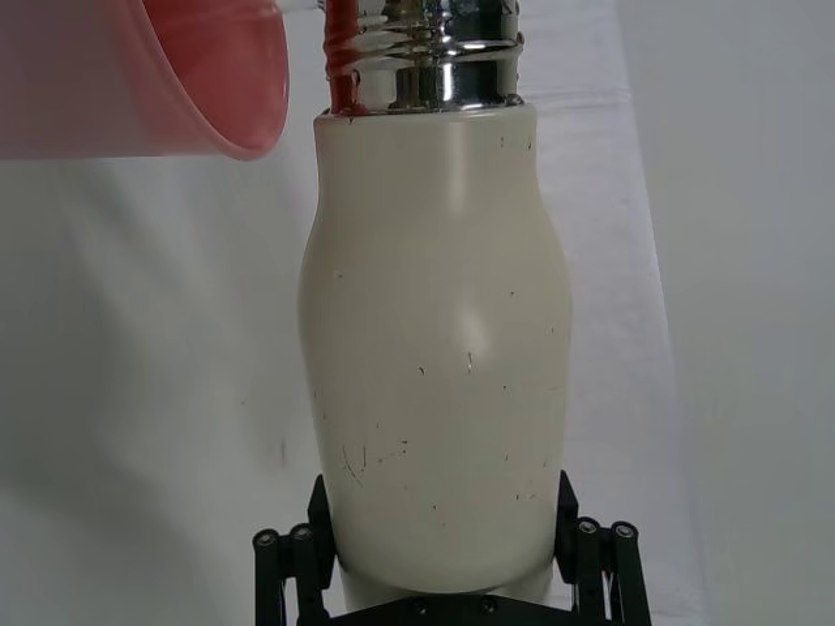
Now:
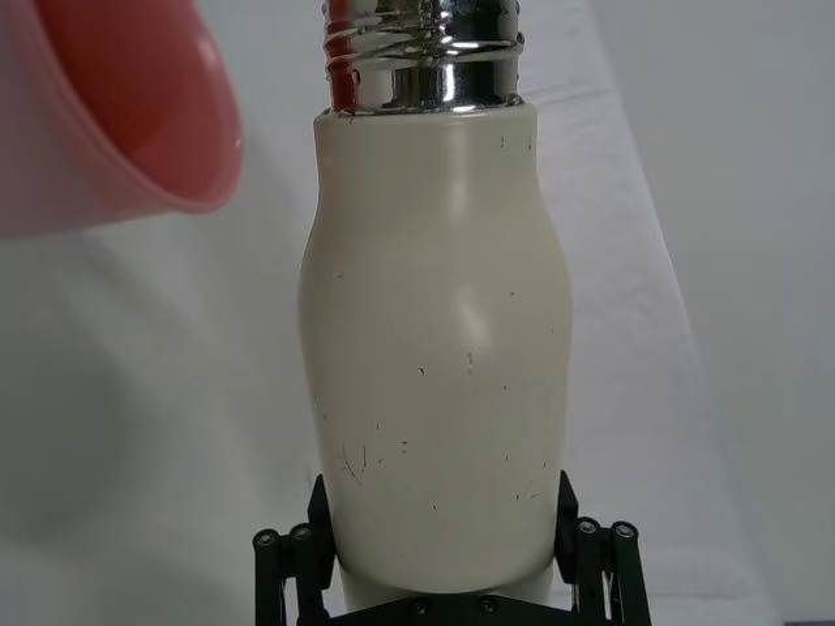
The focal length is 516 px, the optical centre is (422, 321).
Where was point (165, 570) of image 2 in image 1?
[141, 531]
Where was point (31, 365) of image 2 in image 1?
[28, 300]
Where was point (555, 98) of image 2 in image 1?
[568, 103]
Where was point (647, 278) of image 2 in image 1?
[638, 292]
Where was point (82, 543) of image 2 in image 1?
[62, 493]
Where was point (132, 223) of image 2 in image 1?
[143, 166]
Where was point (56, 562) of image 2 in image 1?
[34, 511]
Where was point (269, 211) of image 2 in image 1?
[276, 176]
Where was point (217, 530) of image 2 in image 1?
[195, 495]
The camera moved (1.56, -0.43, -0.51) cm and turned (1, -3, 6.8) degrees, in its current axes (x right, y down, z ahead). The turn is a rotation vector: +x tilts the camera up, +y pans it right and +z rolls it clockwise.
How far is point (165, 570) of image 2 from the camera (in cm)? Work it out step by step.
In image 1: (141, 531)
Lens distortion: small
With the camera's turn undone = (141, 531) rotated by (-1, 3, -6.8) degrees = (200, 566)
Parallax in x = 200 − 165 = 35 px
Pixels from centre = 200 − 422 = -222 px
Depth = (focal length × move right − pixels from centre × move ahead) / parallax = (516 × 1.56 − (-222) × (-0.51)) / 35 = (804.96 − 113.22) / 35 = 691.74 / 35 = 19.8 cm
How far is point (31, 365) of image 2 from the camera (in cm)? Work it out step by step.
In image 1: (28, 300)
Lens distortion: small
With the camera's turn undone = (28, 300) rotated by (-1, 3, -6.8) degrees = (70, 353)
Parallax in x = 70 − 31 = 39 px
Pixels from centre = 70 − 422 = -352 px
Depth = (focal length × move right − pixels from centre × move ahead) / parallax = (516 × 1.56 − (-352) × (-0.51)) / 39 = (804.96 − 179.52) / 39 = 625.44 / 39 = 16.0 cm
